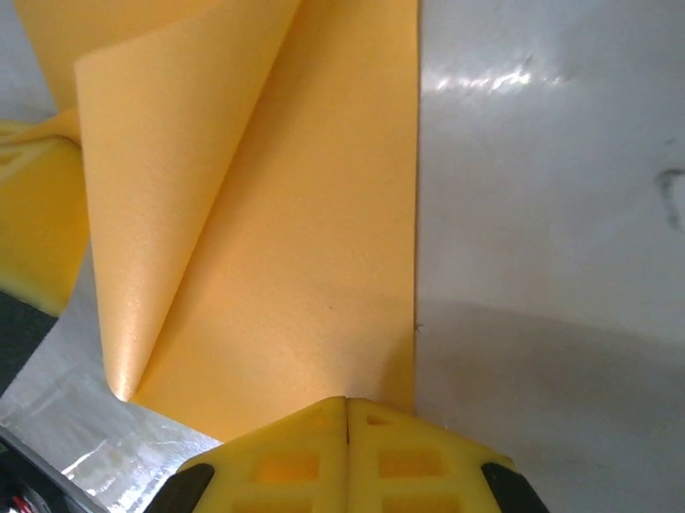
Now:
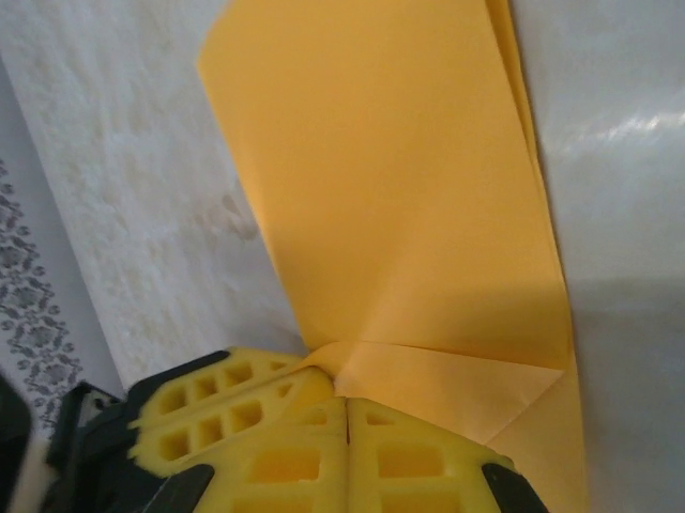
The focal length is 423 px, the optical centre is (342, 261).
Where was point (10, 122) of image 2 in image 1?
out of view
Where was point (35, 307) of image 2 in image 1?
out of view
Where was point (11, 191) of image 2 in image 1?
out of view
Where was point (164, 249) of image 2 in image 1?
out of view
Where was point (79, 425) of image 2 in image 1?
out of view
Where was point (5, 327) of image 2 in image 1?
out of view
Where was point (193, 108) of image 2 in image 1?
out of view
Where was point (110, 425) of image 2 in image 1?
out of view
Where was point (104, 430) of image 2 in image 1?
out of view
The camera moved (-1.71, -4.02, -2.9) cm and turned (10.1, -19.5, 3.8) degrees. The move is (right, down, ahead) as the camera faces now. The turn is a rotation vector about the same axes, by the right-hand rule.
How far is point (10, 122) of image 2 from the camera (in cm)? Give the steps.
In image 1: out of view, so can't triangulate
Estimated depth ≈ 56.1 cm
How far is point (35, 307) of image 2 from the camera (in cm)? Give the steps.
In image 1: out of view, so can't triangulate
Estimated depth ≈ 58.0 cm
